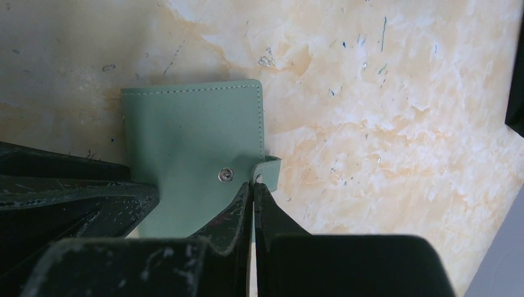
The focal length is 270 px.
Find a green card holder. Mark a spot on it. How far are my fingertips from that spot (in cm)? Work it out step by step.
Where the fingertips would meet: pixel (255, 187), depth ≈ 14.9 cm
Green card holder: pixel (195, 123), depth ≈ 14.1 cm
Ahead = object depth - fingertip depth = 14.1 - 14.9 = -0.8 cm
Right of the fingertips ≈ -3.1 cm
Down from the fingertips ≈ -3.4 cm
Straight-line distance = √(ahead² + right² + down²) = √((-0.8)² + (-3.1)² + (-3.4)²) = 4.7 cm
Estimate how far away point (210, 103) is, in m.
0.14
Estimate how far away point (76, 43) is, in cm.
12.4
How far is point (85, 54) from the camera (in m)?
0.13
